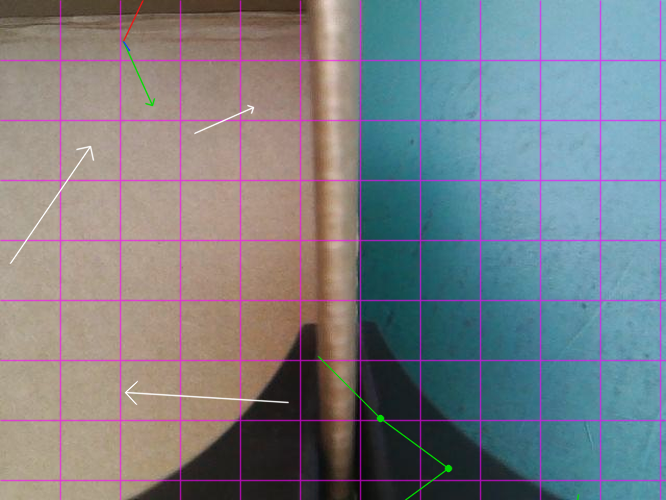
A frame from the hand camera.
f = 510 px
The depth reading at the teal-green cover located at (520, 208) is 25 cm.
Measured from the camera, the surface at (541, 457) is 24 cm away.
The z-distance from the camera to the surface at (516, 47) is 26 cm.
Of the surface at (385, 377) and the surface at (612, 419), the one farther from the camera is the surface at (612, 419).
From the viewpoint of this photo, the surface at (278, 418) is 8 cm away.
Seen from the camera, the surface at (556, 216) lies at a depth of 25 cm.
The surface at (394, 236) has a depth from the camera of 27 cm.
